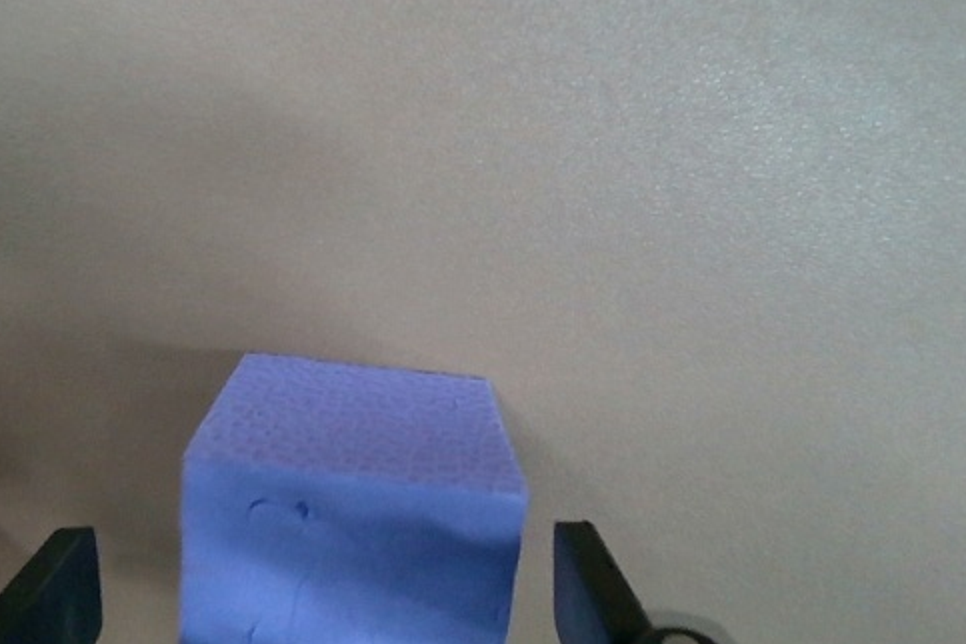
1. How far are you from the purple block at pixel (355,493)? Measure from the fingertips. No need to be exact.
5 centimeters.
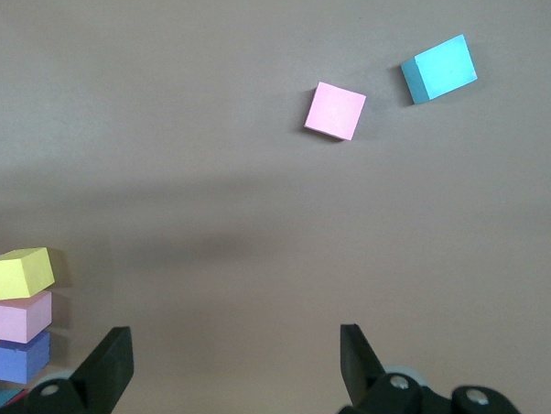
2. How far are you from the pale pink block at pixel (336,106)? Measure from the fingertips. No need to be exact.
36 centimeters.
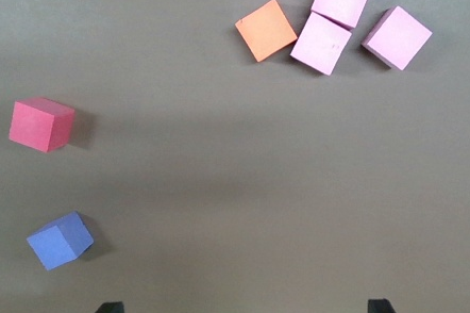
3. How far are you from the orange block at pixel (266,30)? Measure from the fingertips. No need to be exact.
44 centimeters.
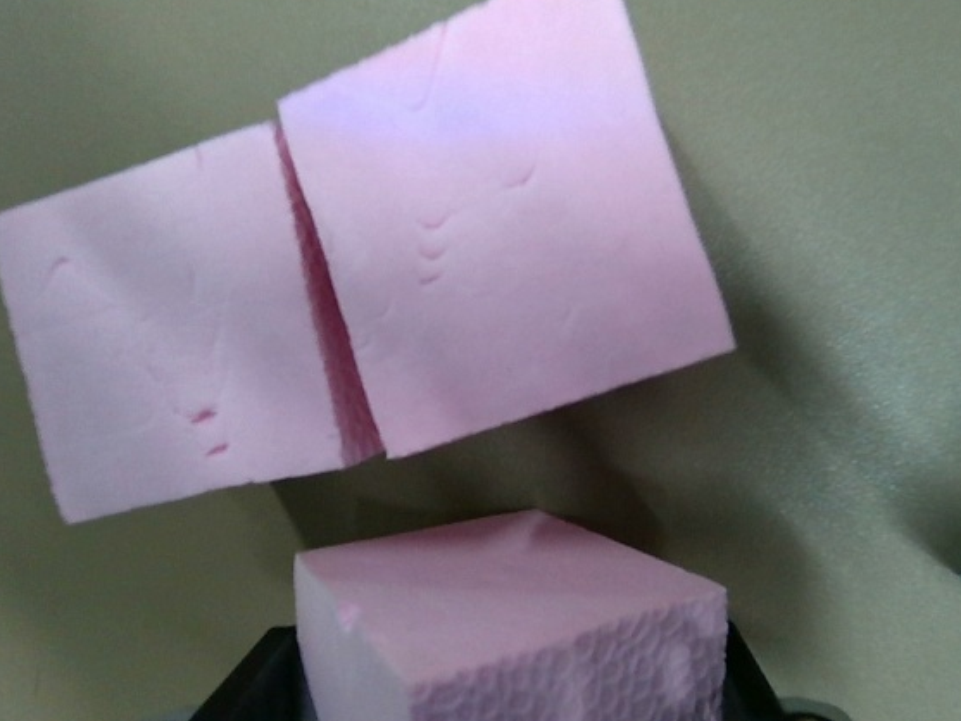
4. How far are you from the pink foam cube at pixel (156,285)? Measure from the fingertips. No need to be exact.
11 centimeters.
